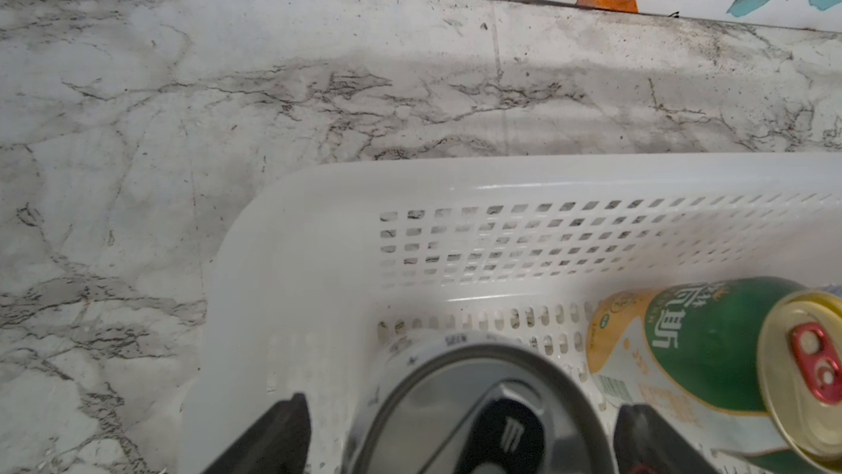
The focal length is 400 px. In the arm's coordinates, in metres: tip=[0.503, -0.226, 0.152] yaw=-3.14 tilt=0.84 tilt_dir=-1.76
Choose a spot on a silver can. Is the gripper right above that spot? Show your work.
Silver can: pixel (476, 456)
Going straight down, the gripper lands at: (460, 421)
Offset right in the image ~ -0.001 m
Offset up in the image ~ -0.003 m
Image right, in the arm's axes = (cos(yaw), sin(yaw)) = (cos(-3.14), sin(-3.14)) = (-1.000, -0.002)
Image up, in the arm's axes = (-sin(yaw), cos(yaw)) = (0.002, -1.000)
Move = offset right * image right + offset up * image up = -0.001 * (-1.000, -0.002) + (-0.003) * (0.002, -1.000) = (0.001, 0.003) m
Target = tip + move = (0.503, -0.226) + (0.001, 0.003) = (0.504, -0.223) m
Distance to move = sqrt(0.001**2 + 0.003**2) = 0.003 m
Lined up (within 0.02 m)? 0.003 < 0.02, so yes
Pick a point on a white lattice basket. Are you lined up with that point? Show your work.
White lattice basket: pixel (366, 250)
Going straight down, the gripper lands at: (460, 421)
Offset right in the image ~ -0.027 m
Offset up in the image ~ 0.051 m
Image right, in the arm's axes = (cos(yaw), sin(yaw)) = (cos(-3.14), sin(-3.14)) = (-1.000, -0.002)
Image up, in the arm's axes = (-sin(yaw), cos(yaw)) = (0.002, -1.000)
Move = offset right * image right + offset up * image up = -0.027 * (-1.000, -0.002) + 0.051 * (0.002, -1.000) = (0.027, -0.051) m
Target = tip + move = (0.503, -0.226) + (0.027, -0.051) = (0.530, -0.277) m
Distance to move = sqrt(0.027**2 + (-0.051)**2) = 0.058 m
Lined up (within 0.02 m)? 0.058 >= 0.02, so no
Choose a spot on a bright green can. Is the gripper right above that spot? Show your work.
Bright green can: pixel (759, 362)
Going straight down, the gripper lands at: (460, 421)
Offset right in the image ~ 0.100 m
Offset up in the image ~ 0.012 m
Image right, in the arm's axes = (cos(yaw), sin(yaw)) = (cos(-3.14), sin(-3.14)) = (-1.000, -0.002)
Image up, in the arm's axes = (-sin(yaw), cos(yaw)) = (0.002, -1.000)
Move = offset right * image right + offset up * image up = 0.100 * (-1.000, -0.002) + 0.012 * (0.002, -1.000) = (-0.100, -0.012) m
Target = tip + move = (0.503, -0.226) + (-0.100, -0.012) = (0.403, -0.238) m
Distance to move = sqrt((-0.100)**2 + (-0.012)**2) = 0.101 m
Lined up (within 0.02 m)? 0.101 >= 0.02, so no
